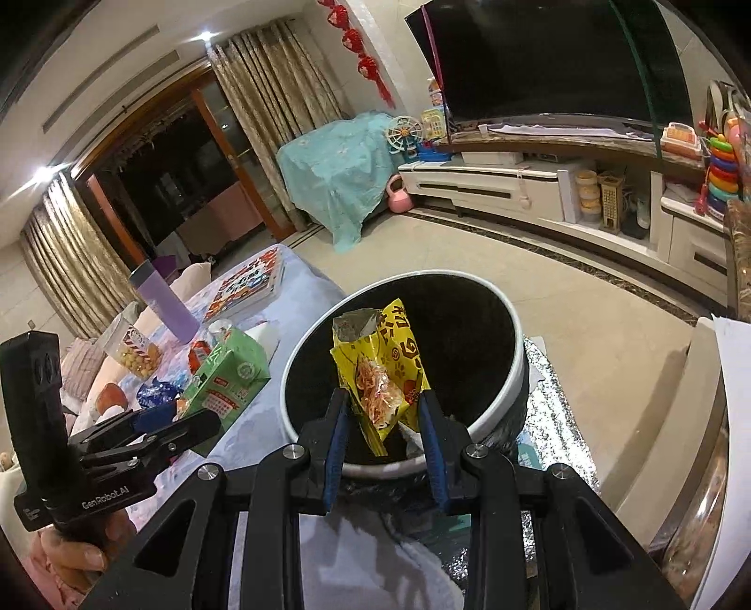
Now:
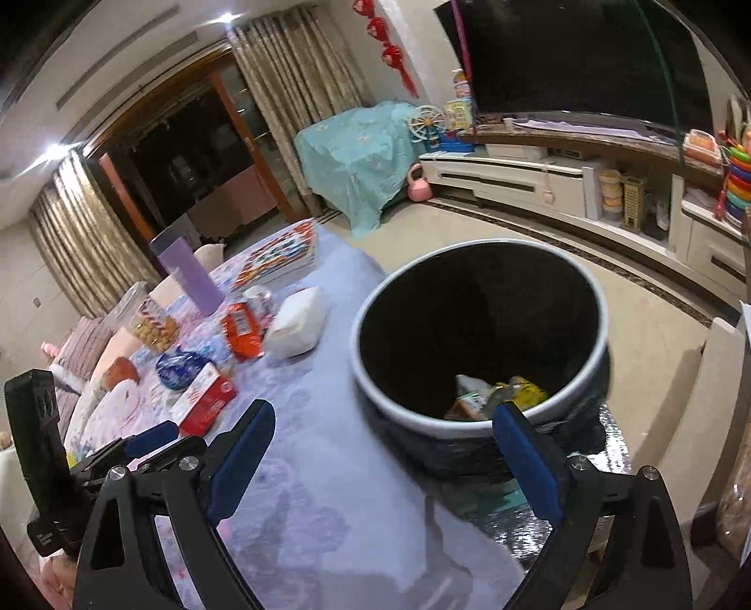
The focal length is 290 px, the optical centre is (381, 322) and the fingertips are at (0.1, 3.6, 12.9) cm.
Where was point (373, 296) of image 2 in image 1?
[307, 336]
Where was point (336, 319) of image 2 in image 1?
[283, 353]
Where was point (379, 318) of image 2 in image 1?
[311, 360]
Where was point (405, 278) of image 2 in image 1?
[338, 316]
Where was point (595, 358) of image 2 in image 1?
[508, 386]
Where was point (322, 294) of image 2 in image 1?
[273, 328]
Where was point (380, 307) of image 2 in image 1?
[312, 348]
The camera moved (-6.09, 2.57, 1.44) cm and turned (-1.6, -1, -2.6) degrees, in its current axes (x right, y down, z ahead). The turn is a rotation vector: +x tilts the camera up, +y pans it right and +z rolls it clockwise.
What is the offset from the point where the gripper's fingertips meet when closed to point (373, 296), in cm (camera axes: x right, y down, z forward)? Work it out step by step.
Match in image 1: (307, 336)
Lens distortion: small
Corrected for the turn = (307, 336) rotated by (1.6, 1, 2.6) degrees = (312, 325)
Disparity in x = 312 - 373 = -61 px
Pixels from centre = 312 - 381 = -69 px
Depth = (focal length · move right - pixels from centre · move ahead) / disparity = (290 · (-6.09) - (-69) · 1.44) / (-61) = (-1766.1 - (-99.36)) / (-61) = -1666.74 / (-61) = 27.3 cm
Right of the camera = (x - centre x) · depth / focal length = (373 - 381) · 27.3 / 290 = -0.8 cm
Down from the camera = (y - centre y) · depth / focal length = (296 - 322) · 27.3 / 290 = -2.4 cm
From the fingertips = (right, down, depth) - fingertips = (-0.8, -2.4, 27.3) - (0.1, 3.6, 12.9) = (-0.9, -6.0, 14.4) cm
Would the fingertips close on that exact spot? no
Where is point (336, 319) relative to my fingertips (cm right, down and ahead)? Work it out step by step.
Match in image 1: (283, 353)
Lens distortion: too large to triangulate
Estimated depth ≈ 30.3 cm
Right of the camera = (x - centre x) · depth / focal length = (336 - 381) · 30.3 / 290 = -4.7 cm
Down from the camera = (y - centre y) · depth / focal length = (319 - 322) · 30.3 / 290 = -0.3 cm
From the fingertips = (right, down, depth) - fingertips = (-4.7, -0.3, 30.3) - (0.1, 3.6, 12.9) = (-4.8, -3.9, 17.4) cm
Would the fingertips close on that exact spot? no
